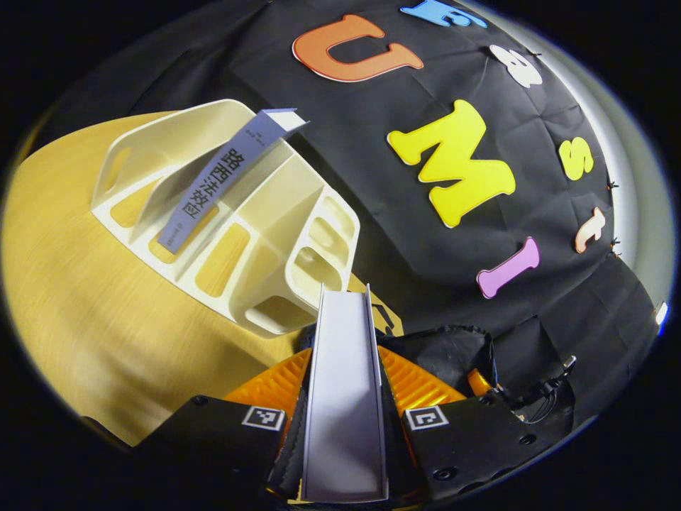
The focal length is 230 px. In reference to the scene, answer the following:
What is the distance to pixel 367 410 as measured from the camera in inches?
3.18

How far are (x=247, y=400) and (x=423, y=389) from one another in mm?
81

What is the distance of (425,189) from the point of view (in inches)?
22.83

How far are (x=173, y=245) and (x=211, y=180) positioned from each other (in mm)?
121

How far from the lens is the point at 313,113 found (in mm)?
451

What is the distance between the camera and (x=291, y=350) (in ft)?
1.085

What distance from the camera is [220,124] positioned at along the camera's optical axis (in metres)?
0.276

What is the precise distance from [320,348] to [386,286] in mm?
664

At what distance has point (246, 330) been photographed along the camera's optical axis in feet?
0.929

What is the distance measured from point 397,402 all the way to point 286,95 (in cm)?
64.5

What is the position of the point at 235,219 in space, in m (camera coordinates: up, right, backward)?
(0.079, -0.202, -0.396)

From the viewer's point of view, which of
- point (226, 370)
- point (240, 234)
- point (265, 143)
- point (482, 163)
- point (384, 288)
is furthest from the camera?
point (384, 288)

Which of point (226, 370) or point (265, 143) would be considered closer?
point (265, 143)

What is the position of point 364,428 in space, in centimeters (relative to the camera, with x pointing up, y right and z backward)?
(-8.7, 1.0, -7.1)

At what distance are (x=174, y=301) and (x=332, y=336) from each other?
205mm

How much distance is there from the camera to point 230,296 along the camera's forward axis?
0.286m

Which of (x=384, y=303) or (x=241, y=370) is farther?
(x=384, y=303)

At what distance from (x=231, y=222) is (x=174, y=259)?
0.539 feet

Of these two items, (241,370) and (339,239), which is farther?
(339,239)

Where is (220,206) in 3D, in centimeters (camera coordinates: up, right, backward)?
(10.4, -22.3, -36.6)

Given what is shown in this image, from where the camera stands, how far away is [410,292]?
761mm

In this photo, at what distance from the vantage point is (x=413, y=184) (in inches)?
22.61

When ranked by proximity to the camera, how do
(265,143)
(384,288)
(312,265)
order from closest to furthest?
1. (265,143)
2. (312,265)
3. (384,288)
